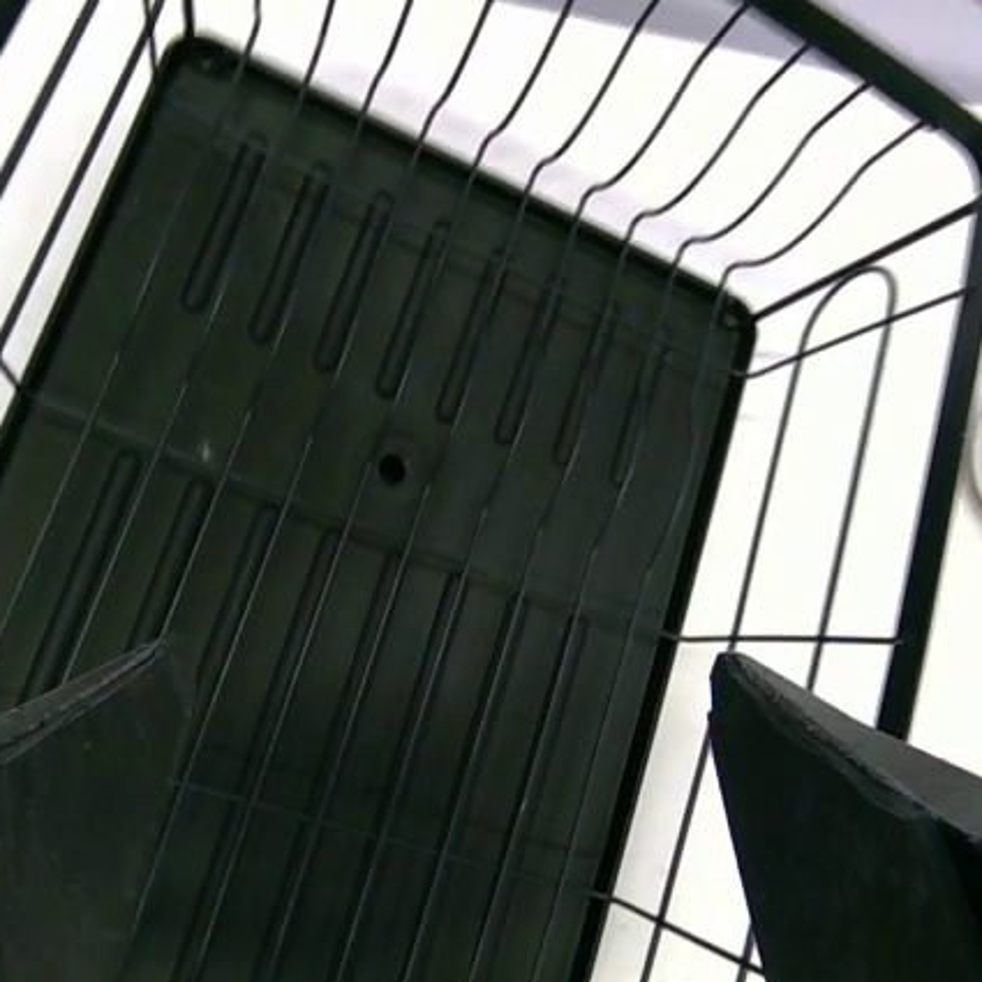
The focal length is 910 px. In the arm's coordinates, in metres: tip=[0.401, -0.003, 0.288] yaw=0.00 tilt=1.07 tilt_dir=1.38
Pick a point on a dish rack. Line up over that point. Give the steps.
Dish rack: pixel (356, 352)
Going straight down, the gripper lands at: (279, 689)
Gap right in the image ≈ 0.027 m
Gap up in the image ≈ 0.150 m
Image right, in the arm's axes = (cos(yaw), sin(yaw)) = (cos(0.00), sin(0.00)) = (1.000, 0.000)
Image up, in the arm's axes = (-sin(yaw), cos(yaw)) = (0.000, 1.000)
Move = gap right × image right + gap up × image up = 0.027 × (1.000, 0.000) + 0.150 × (0.000, 1.000) = (0.027, 0.150) m
Target = tip + move = (0.401, -0.003) + (0.027, 0.150) = (0.428, 0.147) m
Length of the move = √(0.027² + 0.150²) = 0.152 m
Already lined up (within 0.02 m)? 0.152 ≥ 0.02, so no
